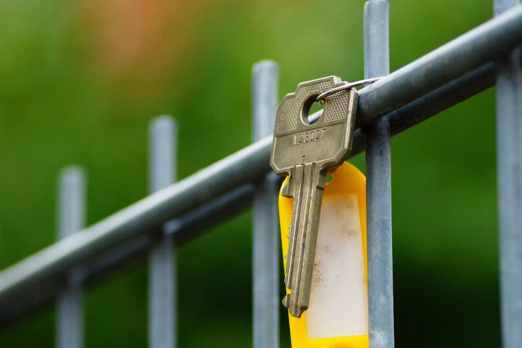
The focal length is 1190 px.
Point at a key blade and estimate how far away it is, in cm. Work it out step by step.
Location: (303, 234)
Opposite edges: (297, 316), (310, 164)
Size in the image = √((310 - 297)² + (316 - 164)²) = 153 px
Actual size ≈ 3.5 cm
Depth = focal length × actual size / size in the image = 1190 × 3.5 / 153 = 27.2 cm
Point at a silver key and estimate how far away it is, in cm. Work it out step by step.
Location: (310, 170)
Opposite edges: (292, 314), (320, 79)
Size in the image = √((320 - 292)² + (314 - 79)²) = 237 px
Actual size ≈ 5.6 cm
Depth = focal length × actual size / size in the image = 1190 × 5.6 / 237 = 28.1 cm
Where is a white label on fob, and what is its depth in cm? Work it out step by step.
Location: (338, 272)
Opposite edges: (335, 337), (341, 195)
Size in the image = √((341 - 335)² + (337 - 195)²) = 142 px
Actual size ≈ 3.5 cm
Depth = focal length × actual size / size in the image = 1190 × 3.5 / 142 = 29.3 cm
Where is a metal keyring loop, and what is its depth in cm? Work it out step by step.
Location: (344, 88)
Opposite edges: (314, 99), (381, 77)
Size in the image = √((381 - 314)² + (99 - 77)²) = 71 px
Actual size ≈ 1.7 cm
Depth = focal length × actual size / size in the image = 1190 × 1.7 / 71 = 28.5 cm
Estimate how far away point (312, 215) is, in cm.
27.6
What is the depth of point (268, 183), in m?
0.33
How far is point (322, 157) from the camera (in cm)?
28.2
